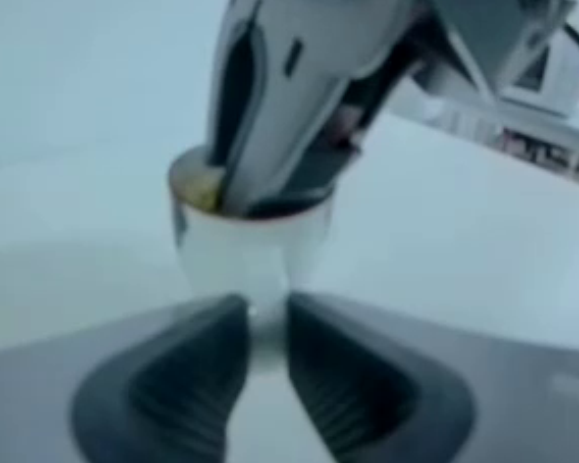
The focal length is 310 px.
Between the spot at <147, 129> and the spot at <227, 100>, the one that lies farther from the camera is the spot at <147, 129>.
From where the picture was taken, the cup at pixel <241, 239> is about 11.9 centimeters away.
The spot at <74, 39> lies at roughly 25.1 centimeters from the camera.
